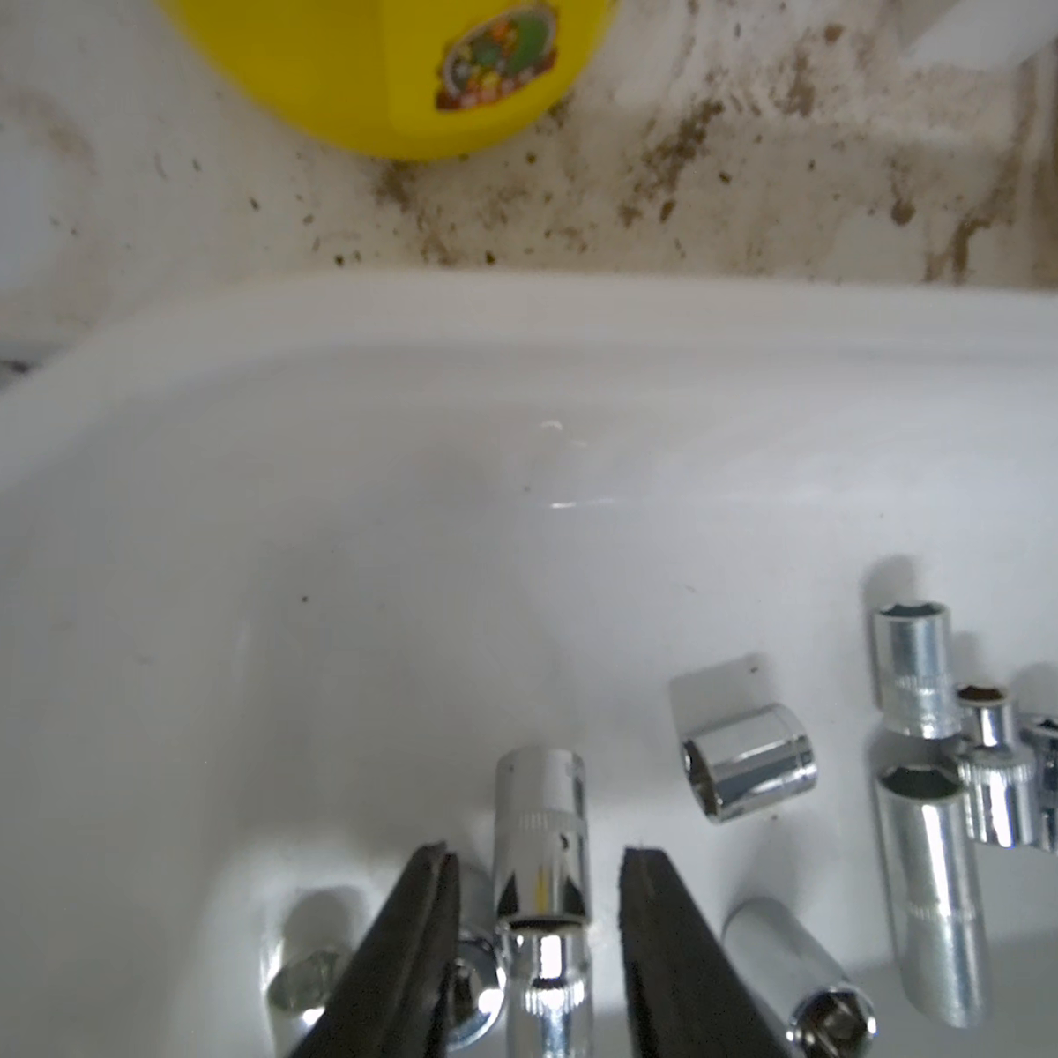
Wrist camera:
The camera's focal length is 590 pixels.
in camera coordinates (x right, y down, z forward), what is the position of the dark-looking chrome socket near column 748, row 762? use metres.
Answer: (0.042, 0.041, 0.117)
